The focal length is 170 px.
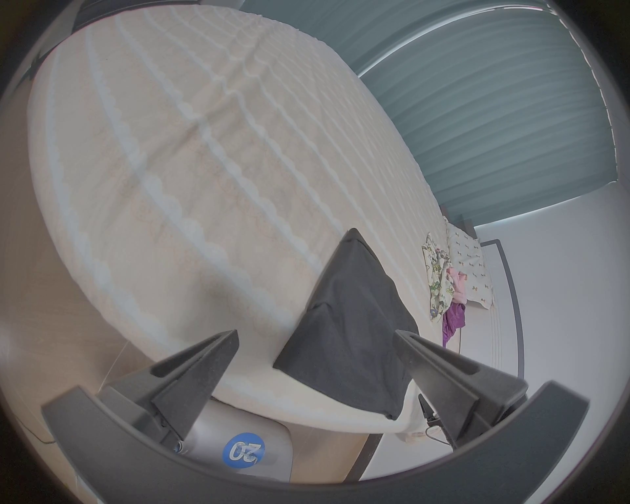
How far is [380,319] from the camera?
0.761 ft

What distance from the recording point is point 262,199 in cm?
17.6

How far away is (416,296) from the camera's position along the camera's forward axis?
41.6 centimetres

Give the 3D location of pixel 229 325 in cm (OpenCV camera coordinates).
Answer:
(-7.1, 6.1, 12.7)

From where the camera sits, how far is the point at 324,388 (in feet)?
0.518

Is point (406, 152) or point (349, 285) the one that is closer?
point (349, 285)

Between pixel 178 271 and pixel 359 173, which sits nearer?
pixel 178 271

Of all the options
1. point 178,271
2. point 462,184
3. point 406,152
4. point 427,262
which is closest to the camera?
point 178,271

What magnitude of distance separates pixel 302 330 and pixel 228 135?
0.227 m

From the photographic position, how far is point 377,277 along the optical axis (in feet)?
0.791

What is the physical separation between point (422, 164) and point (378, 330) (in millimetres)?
1648

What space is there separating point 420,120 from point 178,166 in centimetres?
167.2

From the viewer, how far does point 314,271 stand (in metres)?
0.203

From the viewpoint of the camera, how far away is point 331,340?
6.71 inches

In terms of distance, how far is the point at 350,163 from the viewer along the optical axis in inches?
12.77

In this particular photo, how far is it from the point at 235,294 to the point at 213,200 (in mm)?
88

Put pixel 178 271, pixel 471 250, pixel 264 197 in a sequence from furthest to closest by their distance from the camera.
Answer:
1. pixel 471 250
2. pixel 264 197
3. pixel 178 271

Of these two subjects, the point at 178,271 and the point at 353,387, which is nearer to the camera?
the point at 178,271

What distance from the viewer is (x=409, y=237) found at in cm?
46.0

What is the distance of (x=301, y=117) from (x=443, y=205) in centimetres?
182.7

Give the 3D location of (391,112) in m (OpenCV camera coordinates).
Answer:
(0.640, -1.166, 1.088)

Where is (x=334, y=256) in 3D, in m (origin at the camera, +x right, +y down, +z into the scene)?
(0.027, 0.005, 0.230)

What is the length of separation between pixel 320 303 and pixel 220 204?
140mm
